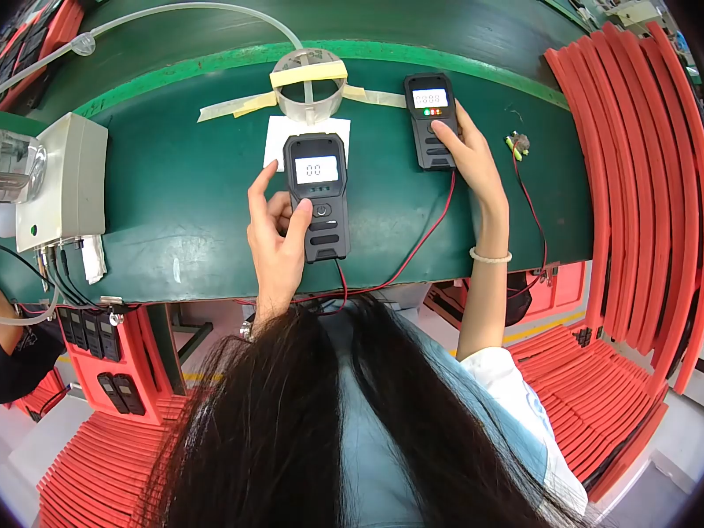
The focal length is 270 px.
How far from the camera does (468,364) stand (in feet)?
1.047

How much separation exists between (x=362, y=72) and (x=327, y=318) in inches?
15.07

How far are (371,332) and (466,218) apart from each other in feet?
0.753

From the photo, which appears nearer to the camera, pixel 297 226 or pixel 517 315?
pixel 297 226

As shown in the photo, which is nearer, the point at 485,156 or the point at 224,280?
the point at 485,156

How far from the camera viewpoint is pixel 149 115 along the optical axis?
25.6 cm

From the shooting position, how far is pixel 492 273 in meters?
0.300

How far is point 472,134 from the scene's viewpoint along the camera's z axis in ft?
0.887

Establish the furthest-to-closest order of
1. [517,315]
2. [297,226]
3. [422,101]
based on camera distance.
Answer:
[517,315], [422,101], [297,226]

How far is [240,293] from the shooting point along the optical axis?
1.002ft

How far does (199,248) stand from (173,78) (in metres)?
0.254

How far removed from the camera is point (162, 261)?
0.289 m

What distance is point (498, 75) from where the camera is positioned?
31.5cm

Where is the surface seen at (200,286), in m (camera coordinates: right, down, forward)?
(-0.188, 0.028, 0.298)

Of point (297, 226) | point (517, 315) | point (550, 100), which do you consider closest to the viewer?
point (297, 226)

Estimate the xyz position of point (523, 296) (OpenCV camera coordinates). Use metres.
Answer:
(0.461, 0.087, 0.618)

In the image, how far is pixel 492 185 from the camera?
269mm

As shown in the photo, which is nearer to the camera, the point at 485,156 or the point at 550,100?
the point at 485,156

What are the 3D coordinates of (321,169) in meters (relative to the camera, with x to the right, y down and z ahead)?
(-0.031, -0.095, 0.262)

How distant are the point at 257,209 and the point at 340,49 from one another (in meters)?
0.250

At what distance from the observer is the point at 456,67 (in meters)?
0.304

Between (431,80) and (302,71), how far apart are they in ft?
0.528

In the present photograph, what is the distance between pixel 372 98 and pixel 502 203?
0.207 metres
